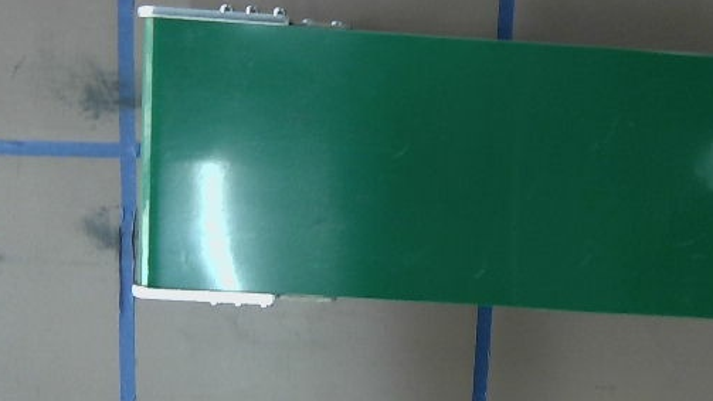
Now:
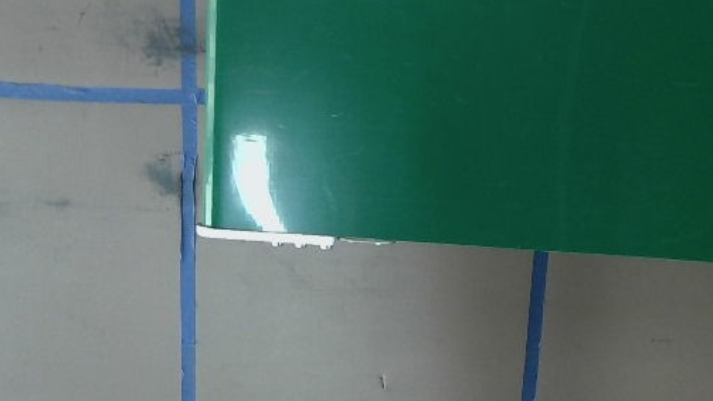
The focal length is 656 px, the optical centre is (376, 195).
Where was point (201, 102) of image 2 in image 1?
[139, 157]
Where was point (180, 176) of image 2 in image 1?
[119, 230]
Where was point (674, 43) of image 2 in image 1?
[604, 102]
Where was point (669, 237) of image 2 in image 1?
[605, 291]
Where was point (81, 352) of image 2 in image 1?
out of view
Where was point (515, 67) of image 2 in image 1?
[451, 126]
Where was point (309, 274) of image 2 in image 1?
[253, 328]
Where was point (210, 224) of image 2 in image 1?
[146, 283]
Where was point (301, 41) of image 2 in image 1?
[238, 100]
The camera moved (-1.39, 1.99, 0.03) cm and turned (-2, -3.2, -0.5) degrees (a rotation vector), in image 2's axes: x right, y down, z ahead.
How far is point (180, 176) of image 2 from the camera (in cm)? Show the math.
In image 1: (119, 230)
Lens distortion: small
Without the rotation = (119, 230) rotated by (2, 3.2, 0.5) degrees = (160, 205)
Shift in y = 205 − 176 = 29 px
Pixels from centre = 205 − 195 = 10 px
Depth = (focal length × move down − pixels from centre × move ahead) ÷ shift = (656 × 1.99 − 10 × 0.03) ÷ 29 = (1305.44 − 0.3) ÷ 29 = 1305.14 ÷ 29 = 45.0 cm
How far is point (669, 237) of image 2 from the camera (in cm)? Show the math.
In image 1: (605, 291)
Lens distortion: small
Without the rotation = (605, 291) rotated by (2, 3.2, 0.5) degrees = (645, 272)
Shift in y = 272 − 237 = 35 px
Pixels from centre = 272 − 195 = 77 px
Depth = (focal length × move down − pixels from centre × move ahead) ÷ shift = (656 × 1.99 − 77 × 0.03) ÷ 35 = (1305.44 − 2.31) ÷ 35 = 1303.13 ÷ 35 = 37.2 cm
